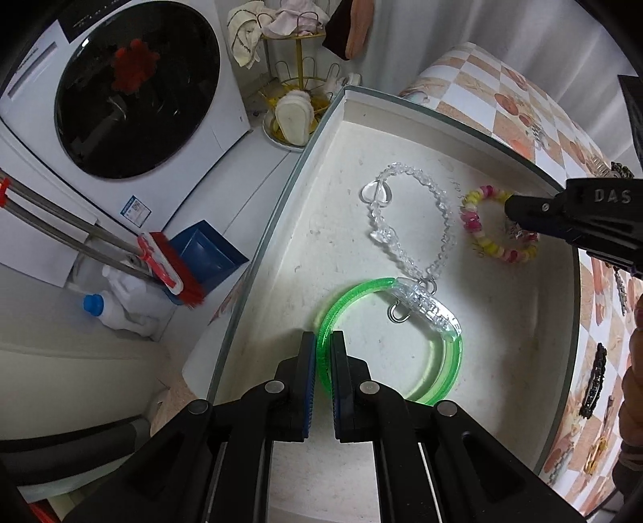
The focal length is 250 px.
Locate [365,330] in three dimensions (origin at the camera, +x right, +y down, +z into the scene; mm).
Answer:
(22, 30, 132)

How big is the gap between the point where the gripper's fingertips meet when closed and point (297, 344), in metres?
0.015

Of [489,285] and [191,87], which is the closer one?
[489,285]

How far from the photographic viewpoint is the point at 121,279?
501mm

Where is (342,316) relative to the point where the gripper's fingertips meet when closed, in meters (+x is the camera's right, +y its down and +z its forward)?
(0.010, -0.012, 0.004)

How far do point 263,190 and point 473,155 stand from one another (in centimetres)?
76.3

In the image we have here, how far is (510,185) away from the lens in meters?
0.161

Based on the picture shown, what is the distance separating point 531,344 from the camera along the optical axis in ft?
0.427

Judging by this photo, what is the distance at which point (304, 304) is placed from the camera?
0.137m

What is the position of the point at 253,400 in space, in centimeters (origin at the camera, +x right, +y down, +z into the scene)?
(-2.2, 3.9, 6.8)

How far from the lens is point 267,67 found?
88.3 cm

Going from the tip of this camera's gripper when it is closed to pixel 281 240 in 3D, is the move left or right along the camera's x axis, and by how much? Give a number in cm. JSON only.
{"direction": "left", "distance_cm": 2.4}

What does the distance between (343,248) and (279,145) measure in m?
0.861

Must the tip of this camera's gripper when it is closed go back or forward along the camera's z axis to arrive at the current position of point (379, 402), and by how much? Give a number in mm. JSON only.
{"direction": "back", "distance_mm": 63}

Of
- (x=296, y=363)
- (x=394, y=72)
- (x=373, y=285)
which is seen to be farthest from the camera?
(x=394, y=72)

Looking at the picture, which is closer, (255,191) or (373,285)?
(373,285)

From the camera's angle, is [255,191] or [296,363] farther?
[255,191]

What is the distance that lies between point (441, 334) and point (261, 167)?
878 millimetres

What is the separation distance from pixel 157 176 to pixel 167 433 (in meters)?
0.779

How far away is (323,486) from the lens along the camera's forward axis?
109 millimetres

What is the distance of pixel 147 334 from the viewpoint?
2.108ft

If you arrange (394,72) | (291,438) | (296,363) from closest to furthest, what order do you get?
(291,438) < (296,363) < (394,72)

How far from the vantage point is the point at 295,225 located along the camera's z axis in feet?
0.487

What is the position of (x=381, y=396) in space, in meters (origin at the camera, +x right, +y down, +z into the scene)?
(0.018, 0.039, 0.071)

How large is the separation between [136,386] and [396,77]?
127.6 cm

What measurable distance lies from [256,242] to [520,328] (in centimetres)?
74.1

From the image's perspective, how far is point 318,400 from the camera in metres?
0.123
